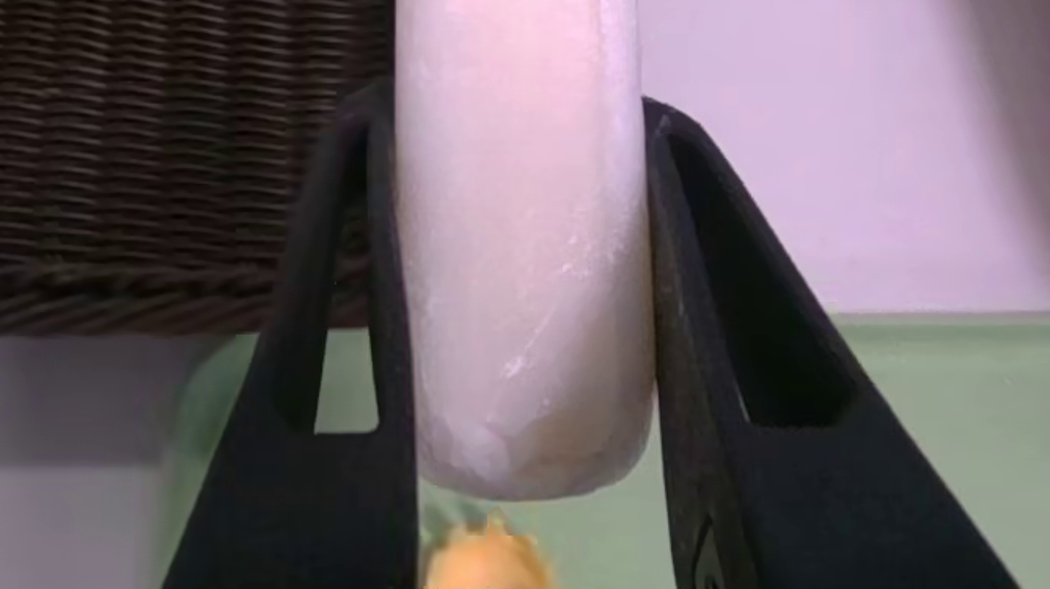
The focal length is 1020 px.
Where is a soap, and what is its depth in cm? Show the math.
Location: (517, 25)
Endpoints: (396, 132), (641, 121)
Span in the image = sqrt((641 - 396)^2 + (132 - 121)^2) = 245 px
Physical span ≈ 3.7 cm
Depth = focal length * physical span / span in the image = 1020 * 3.7 / 245 = 15.4 cm
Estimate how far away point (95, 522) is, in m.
0.303
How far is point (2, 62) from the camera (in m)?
0.375
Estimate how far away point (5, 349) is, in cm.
33.0
